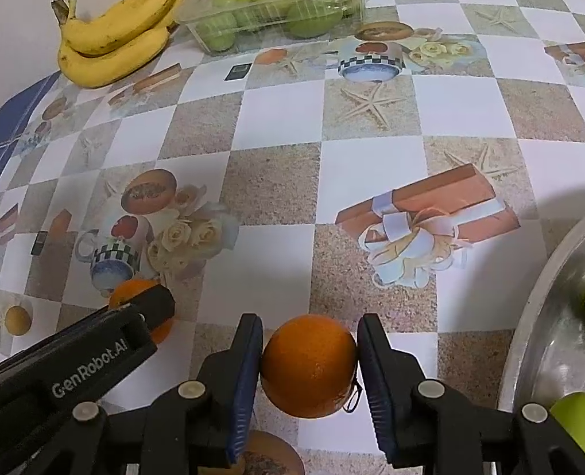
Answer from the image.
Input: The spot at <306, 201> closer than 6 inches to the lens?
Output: No
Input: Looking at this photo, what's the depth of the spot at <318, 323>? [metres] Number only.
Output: 0.112
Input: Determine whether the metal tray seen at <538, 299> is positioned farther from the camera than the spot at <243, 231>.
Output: No
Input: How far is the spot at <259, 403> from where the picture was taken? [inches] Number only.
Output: 6.6
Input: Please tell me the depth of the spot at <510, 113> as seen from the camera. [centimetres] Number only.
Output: 19.8
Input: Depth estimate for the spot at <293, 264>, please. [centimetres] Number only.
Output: 19.5
